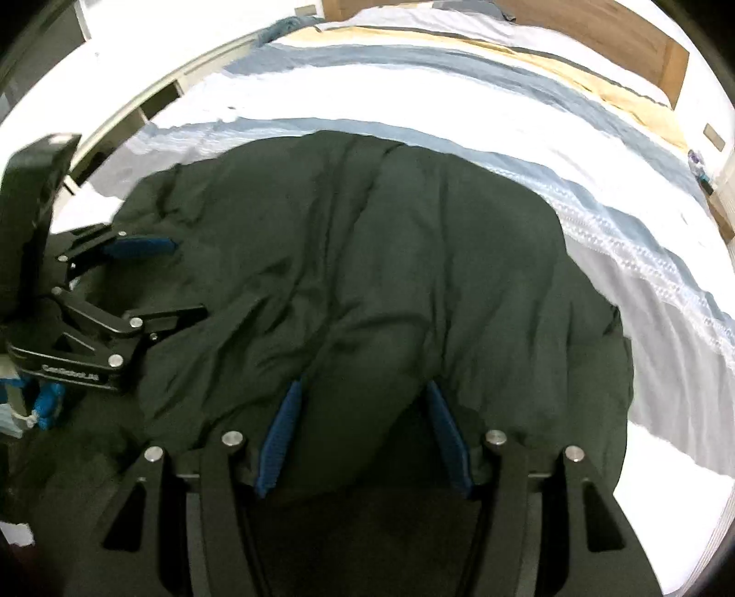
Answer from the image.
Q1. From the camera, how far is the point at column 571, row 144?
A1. 30.5 cm.

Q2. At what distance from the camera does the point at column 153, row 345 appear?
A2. 12.1 cm.

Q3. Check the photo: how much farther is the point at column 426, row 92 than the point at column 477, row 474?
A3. 32.5 cm.

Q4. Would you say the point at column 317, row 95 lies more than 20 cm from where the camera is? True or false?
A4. True.

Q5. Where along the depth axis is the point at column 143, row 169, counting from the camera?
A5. 40.4 cm.

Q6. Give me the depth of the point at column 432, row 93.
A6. 38.7 cm.

